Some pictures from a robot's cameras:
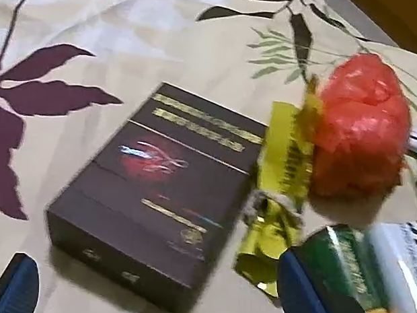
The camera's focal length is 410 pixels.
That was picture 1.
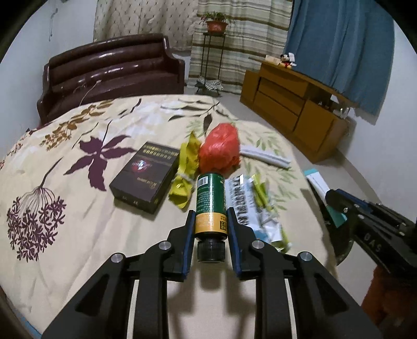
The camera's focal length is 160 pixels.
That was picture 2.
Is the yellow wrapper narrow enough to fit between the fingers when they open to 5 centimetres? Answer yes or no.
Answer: Yes.
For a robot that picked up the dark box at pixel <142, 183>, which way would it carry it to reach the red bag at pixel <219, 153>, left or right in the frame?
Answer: right
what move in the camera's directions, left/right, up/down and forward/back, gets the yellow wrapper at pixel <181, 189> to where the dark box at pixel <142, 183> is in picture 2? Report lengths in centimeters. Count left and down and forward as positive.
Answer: 4.0, -0.7, -1.5
